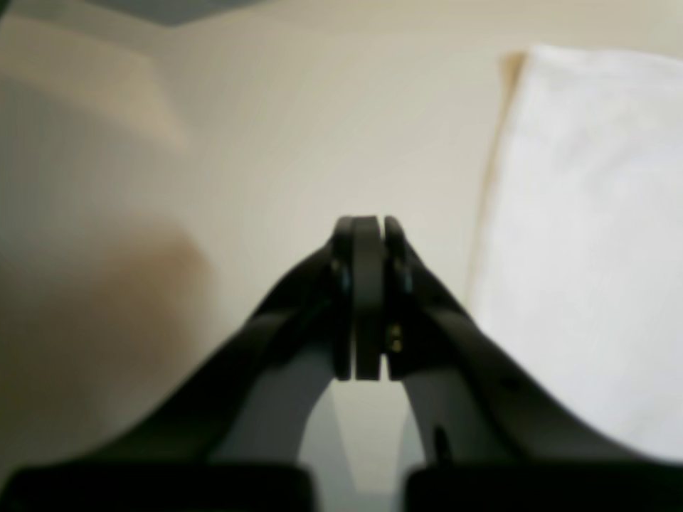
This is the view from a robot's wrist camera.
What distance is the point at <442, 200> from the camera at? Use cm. around 21.9 centimeters
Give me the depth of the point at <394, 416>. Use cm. around 19.6 centimeters
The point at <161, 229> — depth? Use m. around 0.267 meters
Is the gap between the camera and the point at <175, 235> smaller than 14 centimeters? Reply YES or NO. NO
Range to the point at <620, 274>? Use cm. around 18.3 centimeters
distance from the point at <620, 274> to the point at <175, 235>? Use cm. around 26.2 centimeters
